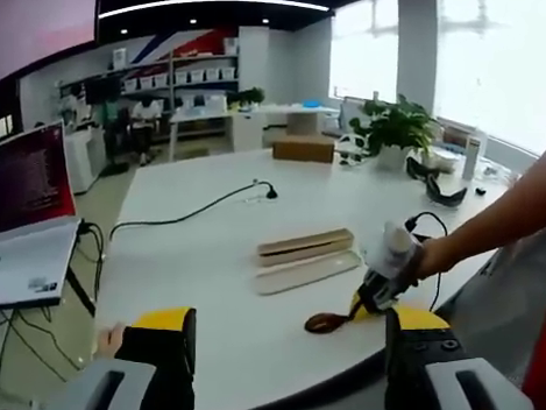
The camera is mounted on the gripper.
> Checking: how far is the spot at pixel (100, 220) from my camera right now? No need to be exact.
224 centimeters.
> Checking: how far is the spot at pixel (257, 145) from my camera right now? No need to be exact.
330 centimeters.
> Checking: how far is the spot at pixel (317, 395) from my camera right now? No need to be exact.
28 centimeters.
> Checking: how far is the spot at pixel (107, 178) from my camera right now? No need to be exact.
334 centimeters.
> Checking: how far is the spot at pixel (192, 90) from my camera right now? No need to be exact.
513 centimeters.
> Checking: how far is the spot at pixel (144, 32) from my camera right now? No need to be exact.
434 centimeters.
